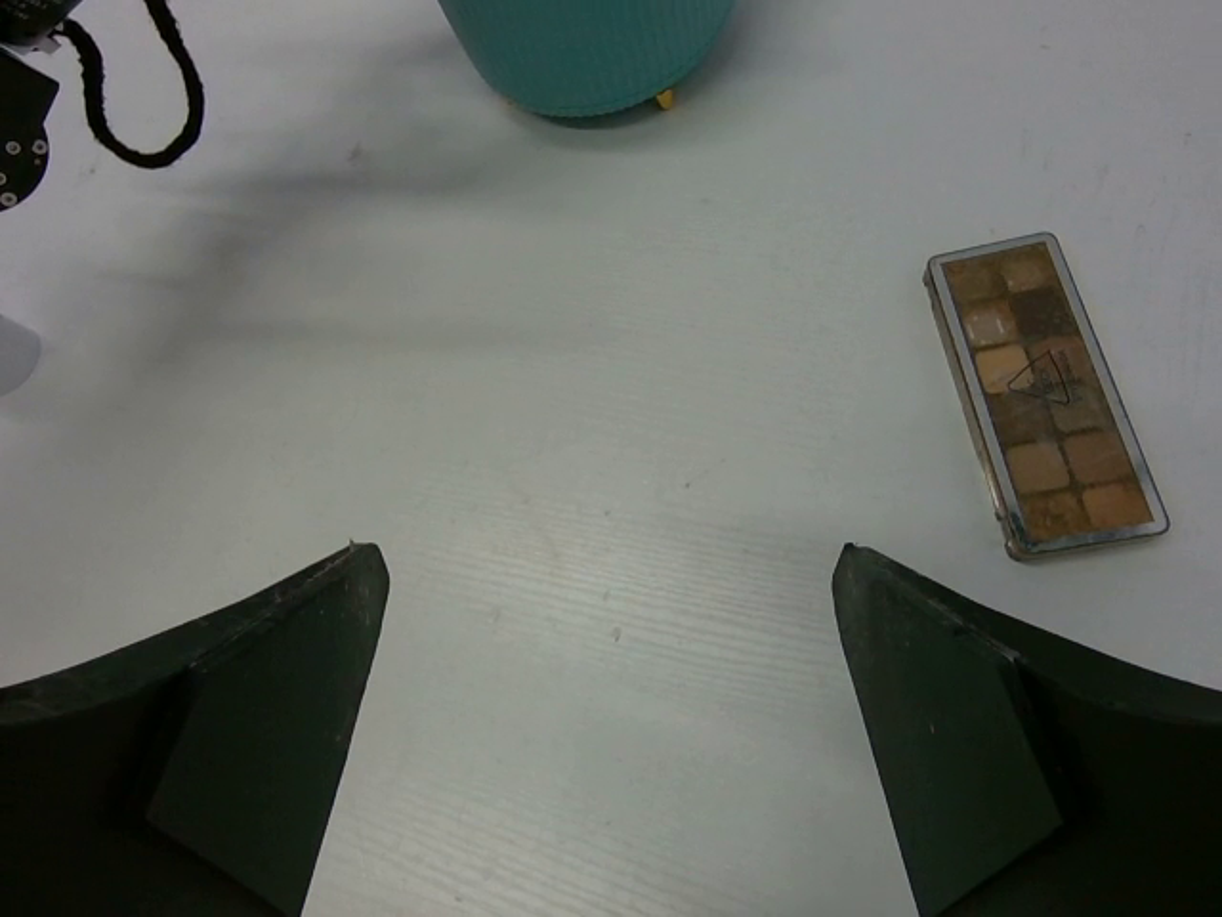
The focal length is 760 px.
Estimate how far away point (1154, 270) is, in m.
0.30
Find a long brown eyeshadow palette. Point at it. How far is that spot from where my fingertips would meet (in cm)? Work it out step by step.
Where the fingertips would meet: at (604, 561), depth ≈ 14.9 cm
Long brown eyeshadow palette: at (1058, 449), depth ≈ 28.0 cm
Ahead = object depth - fingertip depth = 28.0 - 14.9 = 13.1 cm
Right of the fingertips ≈ 17.1 cm
Down from the fingertips ≈ -2.3 cm
Distance = sqrt(ahead^2 + right^2 + down^2) = sqrt(13.1^2 + 17.1^2 + (-2.3)^2) = 21.7 cm
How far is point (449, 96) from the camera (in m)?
0.42
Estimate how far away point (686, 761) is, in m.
0.28
